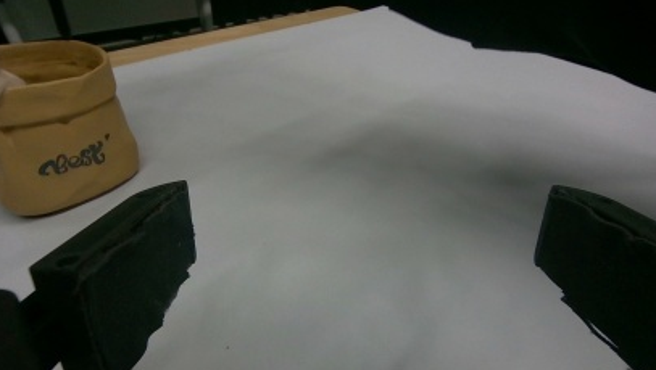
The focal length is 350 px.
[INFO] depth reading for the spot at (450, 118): 13 inches
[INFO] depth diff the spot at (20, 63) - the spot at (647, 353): 6 inches
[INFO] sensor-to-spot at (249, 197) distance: 9 inches
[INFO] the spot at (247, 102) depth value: 13 inches
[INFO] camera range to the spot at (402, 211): 9 inches
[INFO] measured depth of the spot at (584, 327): 7 inches
